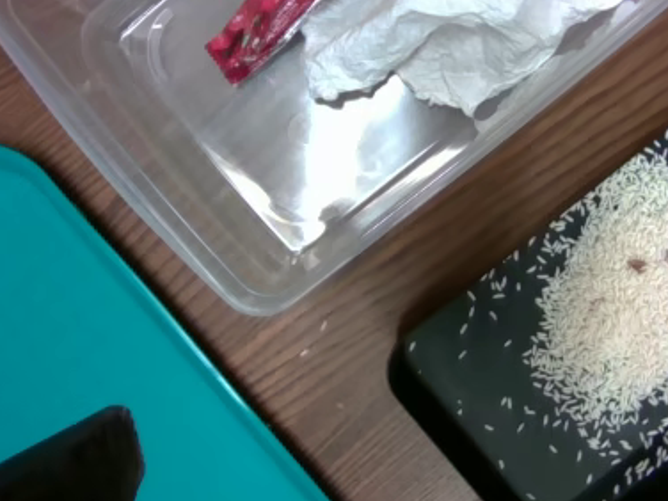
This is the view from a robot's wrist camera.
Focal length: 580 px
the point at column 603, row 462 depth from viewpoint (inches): 13
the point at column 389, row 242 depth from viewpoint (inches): 13
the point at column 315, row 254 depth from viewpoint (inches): 13
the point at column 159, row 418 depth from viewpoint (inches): 14
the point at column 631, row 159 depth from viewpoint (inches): 12
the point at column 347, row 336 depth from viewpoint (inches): 14
